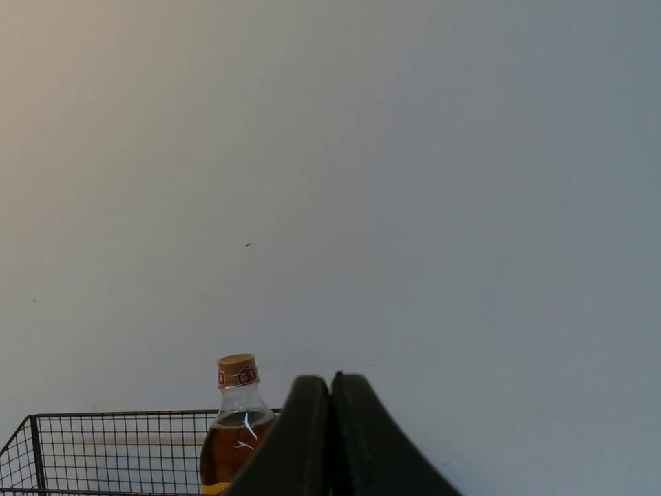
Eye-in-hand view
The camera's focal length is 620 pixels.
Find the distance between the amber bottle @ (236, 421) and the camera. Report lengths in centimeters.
49.4
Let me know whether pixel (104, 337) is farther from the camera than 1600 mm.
no
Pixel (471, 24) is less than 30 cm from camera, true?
no
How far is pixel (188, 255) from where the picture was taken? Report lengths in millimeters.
663
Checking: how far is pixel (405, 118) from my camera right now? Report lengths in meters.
0.605
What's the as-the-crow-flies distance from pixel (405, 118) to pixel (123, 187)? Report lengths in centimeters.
31.1
